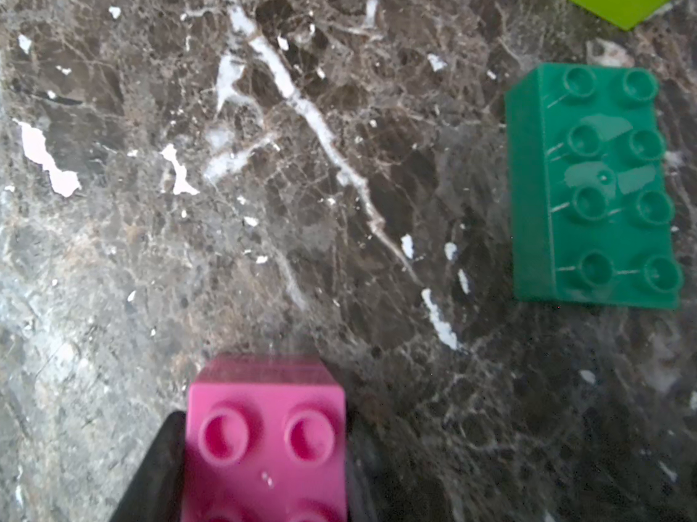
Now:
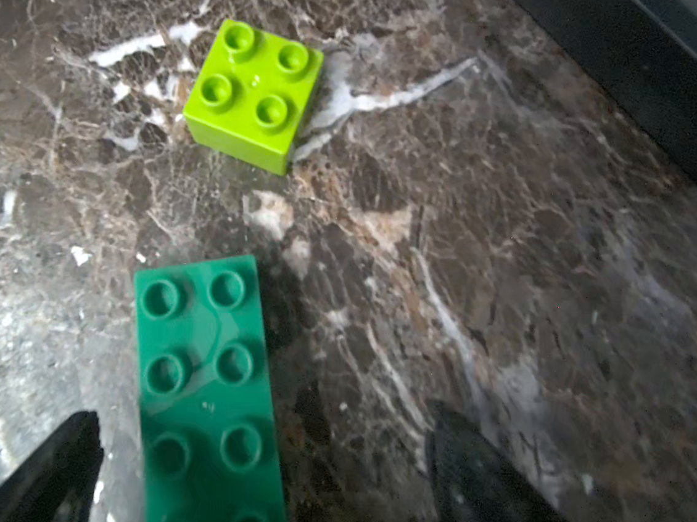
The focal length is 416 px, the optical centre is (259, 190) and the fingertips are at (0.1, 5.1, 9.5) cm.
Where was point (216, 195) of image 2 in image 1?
[562, 36]
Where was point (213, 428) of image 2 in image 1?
[618, 192]
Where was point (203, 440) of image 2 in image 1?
[609, 200]
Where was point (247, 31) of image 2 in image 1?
out of view
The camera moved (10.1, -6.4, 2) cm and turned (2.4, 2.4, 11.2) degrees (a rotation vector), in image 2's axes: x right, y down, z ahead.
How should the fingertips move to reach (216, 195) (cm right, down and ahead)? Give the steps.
Same point in image 1: (562, 36)
Lens distortion: small
With the camera's turn undone = (562, 36) rotated by (-2.4, -2.4, -11.2) degrees = (499, 8)
Parallax in x = 499 - 216 = 283 px
Pixels from centre = 499 - 259 = 240 px
Depth = (focal length * move right - pixels from centre * move ahead) / parallax = (416 * 10.1 - 240 * 2) / 283 = (4201.6 - 480) / 283 = 3721.6 / 283 = 13.2 cm
Right of the camera = (x - centre x) * depth / focal length = (216 - 259) * 13.2 / 416 = -1.4 cm
Down from the camera = (y - centre y) * depth / focal length = (195 - 190) * 13.2 / 416 = 0.2 cm
From the fingertips = (right, down, depth) - fingertips = (-1.4, 0.2, 13.2) - (0.1, 5.1, 9.5) = (-1.5, -4.9, 3.7) cm
Between the fingers? no
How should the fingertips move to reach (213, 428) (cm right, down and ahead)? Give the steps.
Same point in image 1: (618, 192)
Lens distortion: small
With the camera's turn undone = (618, 192) rotated by (-2.4, -2.4, -11.2) degrees = (583, 143)
Parallax in x = 583 - 213 = 370 px
Pixels from centre = 583 - 259 = 324 px
Depth = (focal length * move right - pixels from centre * move ahead) / parallax = (416 * 10.1 - 324 * 2) / 370 = (4201.6 - 648) / 370 = 3553.6 / 370 = 9.6 cm
Right of the camera: about -1.1 cm
Down from the camera: about 5.1 cm
From the fingertips = (right, down, depth) - fingertips = (-1.1, 5.1, 9.6) - (0.1, 5.1, 9.5) = (-1.2, 0.0, 0.1) cm
Between the fingers? yes
